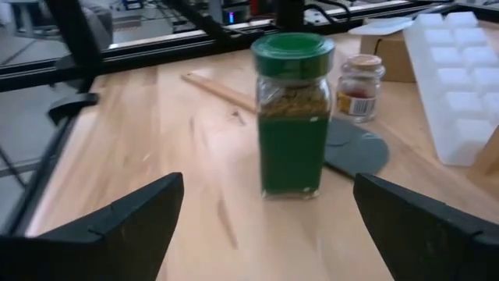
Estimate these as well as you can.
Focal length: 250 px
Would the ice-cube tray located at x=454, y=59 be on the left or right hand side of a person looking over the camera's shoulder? Right
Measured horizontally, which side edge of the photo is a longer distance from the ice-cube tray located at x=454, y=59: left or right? Left
